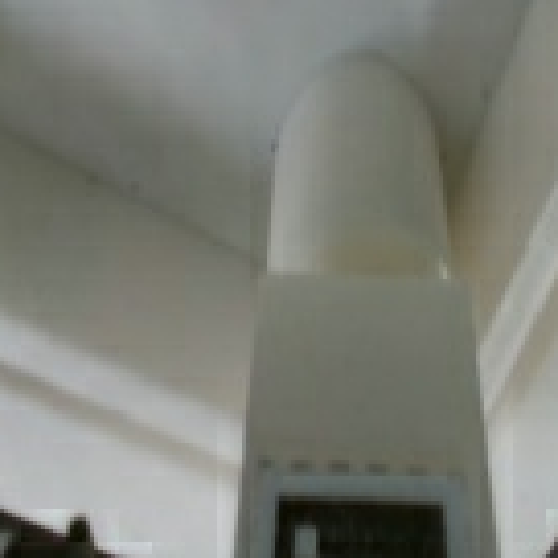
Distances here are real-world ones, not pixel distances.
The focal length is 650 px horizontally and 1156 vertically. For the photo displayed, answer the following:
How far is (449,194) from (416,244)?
3.3 centimetres

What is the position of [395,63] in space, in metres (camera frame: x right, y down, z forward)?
(0.022, -0.023, 0.120)

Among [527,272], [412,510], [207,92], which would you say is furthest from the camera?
[207,92]

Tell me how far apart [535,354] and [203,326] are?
6.1cm

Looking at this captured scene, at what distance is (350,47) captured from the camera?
0.119m

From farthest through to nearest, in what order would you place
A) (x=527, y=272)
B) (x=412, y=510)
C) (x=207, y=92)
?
(x=207, y=92) → (x=527, y=272) → (x=412, y=510)

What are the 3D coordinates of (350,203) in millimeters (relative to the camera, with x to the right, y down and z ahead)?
(12, -7, 104)

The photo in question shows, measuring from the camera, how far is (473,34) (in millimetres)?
117

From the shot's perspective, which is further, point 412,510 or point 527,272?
point 527,272

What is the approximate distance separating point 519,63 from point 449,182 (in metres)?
0.020

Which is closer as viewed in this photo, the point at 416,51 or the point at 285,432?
the point at 285,432

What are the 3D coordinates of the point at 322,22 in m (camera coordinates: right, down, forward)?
(0.008, -0.026, 0.118)

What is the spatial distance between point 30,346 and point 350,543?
0.063 metres

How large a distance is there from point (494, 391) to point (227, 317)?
0.167 ft

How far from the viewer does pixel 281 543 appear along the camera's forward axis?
0.252ft

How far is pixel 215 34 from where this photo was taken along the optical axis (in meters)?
0.119

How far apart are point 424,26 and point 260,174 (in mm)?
36

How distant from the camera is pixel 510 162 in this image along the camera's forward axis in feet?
0.363

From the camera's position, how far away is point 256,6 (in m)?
0.117

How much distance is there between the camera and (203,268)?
131 millimetres

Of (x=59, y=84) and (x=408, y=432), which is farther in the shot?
(x=59, y=84)

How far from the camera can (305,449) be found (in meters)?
0.082

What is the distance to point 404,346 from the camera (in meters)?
0.089
